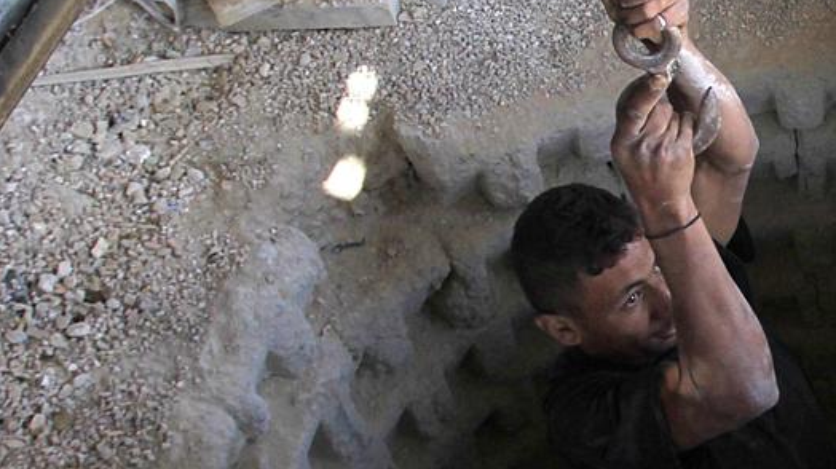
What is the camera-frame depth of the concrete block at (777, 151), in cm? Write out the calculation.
Edge pixels: (777, 126), (777, 179)
Real span parallel to the image plane ≈ 13.1 cm
Span in pixels = 179 − 126 = 53 px
Focal length ≈ 1590 px
Distance from the camera = focal length × real span ÷ span in pixels = 1590 × 13.1 ÷ 53 = 393.0 cm
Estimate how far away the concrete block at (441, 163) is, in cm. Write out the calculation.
Edge pixels: (393, 137), (480, 159)
Real span parallel to the image plane ≈ 20.2 cm
Span in pixels = √((480 − 393)² + (159 − 137)²) = 90 px
Distance from the camera = focal length × real span ÷ span in pixels = 1590 × 20.2 ÷ 90 = 356.9 cm
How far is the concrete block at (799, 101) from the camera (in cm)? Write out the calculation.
Edge pixels: (773, 100), (826, 100)
Real span parallel to the image plane ≈ 12.5 cm
Span in pixels = 826 − 773 = 53 px
Distance from the camera = focal length × real span ÷ span in pixels = 1590 × 12.5 ÷ 53 = 375.0 cm
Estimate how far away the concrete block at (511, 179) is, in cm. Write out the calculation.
Edge pixels: (477, 178), (544, 178)
Real span parallel to the image plane ≈ 15.4 cm
Span in pixels = 544 − 477 = 67 px
Distance from the camera = focal length × real span ÷ span in pixels = 1590 × 15.4 ÷ 67 = 365.5 cm
